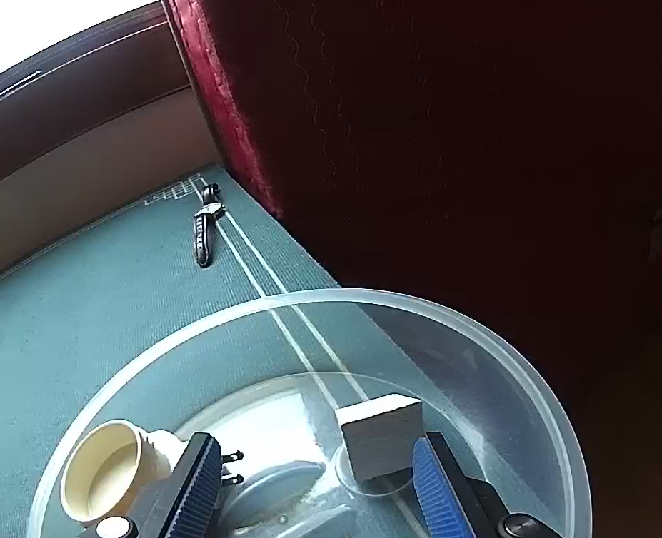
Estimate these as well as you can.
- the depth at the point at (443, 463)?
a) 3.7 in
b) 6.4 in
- a
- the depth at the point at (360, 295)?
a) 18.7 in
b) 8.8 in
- b
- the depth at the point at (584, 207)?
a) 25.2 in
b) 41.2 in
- a
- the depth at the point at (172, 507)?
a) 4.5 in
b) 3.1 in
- b
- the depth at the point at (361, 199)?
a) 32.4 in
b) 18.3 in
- b
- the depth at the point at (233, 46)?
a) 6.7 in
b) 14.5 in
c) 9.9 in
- b
